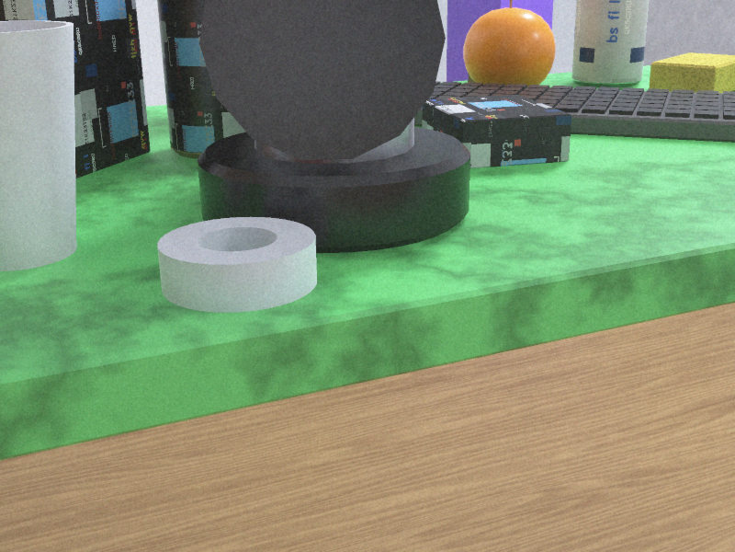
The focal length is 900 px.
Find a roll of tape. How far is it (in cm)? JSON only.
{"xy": [237, 271], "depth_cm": 33.3}
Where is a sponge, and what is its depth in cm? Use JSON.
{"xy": [694, 73], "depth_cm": 74.3}
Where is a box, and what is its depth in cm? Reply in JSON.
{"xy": [502, 129], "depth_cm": 54.7}
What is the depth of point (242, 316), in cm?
33.5
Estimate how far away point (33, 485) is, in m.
1.774
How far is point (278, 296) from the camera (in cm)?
34.3
